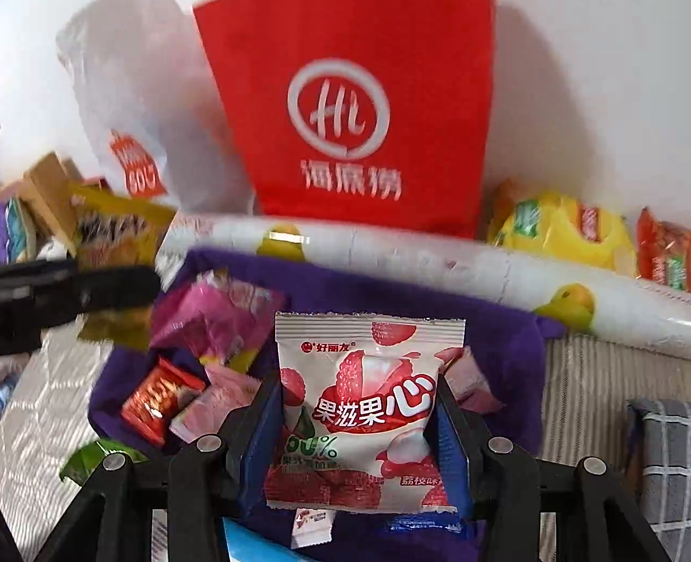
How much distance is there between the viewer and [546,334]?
20.9cm

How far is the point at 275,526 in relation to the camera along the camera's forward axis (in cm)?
16.6

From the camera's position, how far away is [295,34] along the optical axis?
0.618 feet

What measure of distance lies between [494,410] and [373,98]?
0.784 ft

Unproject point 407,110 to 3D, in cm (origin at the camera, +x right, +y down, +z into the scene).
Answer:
(4.3, -12.1, 21.0)

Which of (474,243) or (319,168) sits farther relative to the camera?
(319,168)

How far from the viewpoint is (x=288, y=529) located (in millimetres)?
167

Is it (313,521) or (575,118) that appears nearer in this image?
(313,521)

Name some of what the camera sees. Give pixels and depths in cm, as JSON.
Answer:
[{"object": "purple cloth", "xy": [510, 355], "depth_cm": 21.9}]

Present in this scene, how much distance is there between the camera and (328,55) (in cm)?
19.5

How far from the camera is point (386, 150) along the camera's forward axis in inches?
9.51

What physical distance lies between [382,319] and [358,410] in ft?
0.104

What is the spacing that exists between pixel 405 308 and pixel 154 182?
309 mm

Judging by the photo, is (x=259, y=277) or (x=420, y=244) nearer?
(x=420, y=244)

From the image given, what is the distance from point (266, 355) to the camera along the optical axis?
272 millimetres

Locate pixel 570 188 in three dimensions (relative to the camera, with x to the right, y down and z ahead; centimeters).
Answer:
(25.6, -10.9, 30.6)

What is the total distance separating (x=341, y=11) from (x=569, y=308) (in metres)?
0.267

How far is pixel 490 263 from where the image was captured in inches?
9.17
